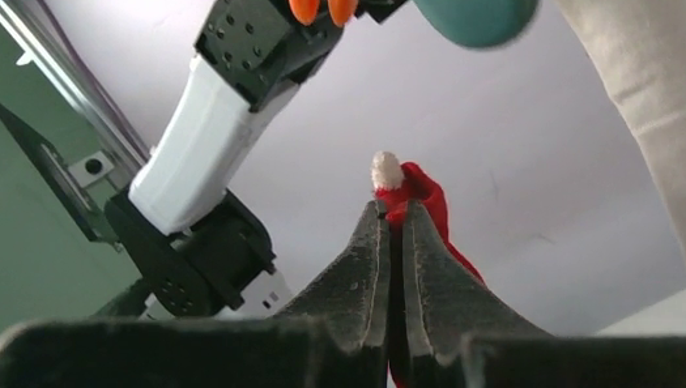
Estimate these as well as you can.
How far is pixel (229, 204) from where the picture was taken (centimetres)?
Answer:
Roughly 51.9 centimetres.
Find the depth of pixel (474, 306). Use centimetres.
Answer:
Roughly 8.1 centimetres.
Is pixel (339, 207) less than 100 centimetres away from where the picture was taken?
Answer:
Yes.
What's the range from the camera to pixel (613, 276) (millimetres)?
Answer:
Roughly 725 millimetres.
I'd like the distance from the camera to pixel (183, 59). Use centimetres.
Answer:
Roughly 80.4 centimetres.
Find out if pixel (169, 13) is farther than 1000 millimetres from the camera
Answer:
No.
